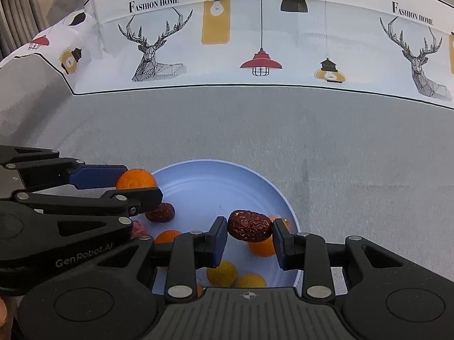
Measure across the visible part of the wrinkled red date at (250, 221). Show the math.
Actual size: about 1.9 cm
Edges: (247, 241), (253, 211)
Apparent size = sqrt((253 - 247)^2 + (241 - 211)^2) = 31 px
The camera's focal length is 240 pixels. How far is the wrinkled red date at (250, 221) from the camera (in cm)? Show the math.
Distance = focal length * actual size / apparent size = 240 * 1.9 / 31 = 14.7 cm
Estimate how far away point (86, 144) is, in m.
0.328
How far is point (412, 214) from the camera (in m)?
0.233
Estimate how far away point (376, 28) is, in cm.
40.3
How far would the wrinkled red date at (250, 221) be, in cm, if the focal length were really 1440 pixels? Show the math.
Distance = focal length * actual size / apparent size = 1440 * 1.9 / 31 = 88.3 cm
